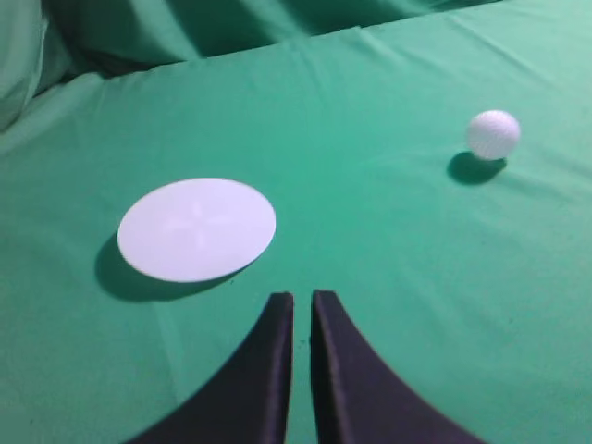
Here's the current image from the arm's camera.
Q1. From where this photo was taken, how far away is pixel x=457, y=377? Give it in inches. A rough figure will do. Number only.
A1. 9

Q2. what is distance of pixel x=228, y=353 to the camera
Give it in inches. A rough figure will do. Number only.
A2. 11

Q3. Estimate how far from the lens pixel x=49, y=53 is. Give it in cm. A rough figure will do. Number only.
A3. 63

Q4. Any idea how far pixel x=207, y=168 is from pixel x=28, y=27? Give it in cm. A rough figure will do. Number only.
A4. 33

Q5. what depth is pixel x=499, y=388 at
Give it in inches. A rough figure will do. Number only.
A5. 9

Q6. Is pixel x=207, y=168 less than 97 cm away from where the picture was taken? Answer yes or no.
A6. yes

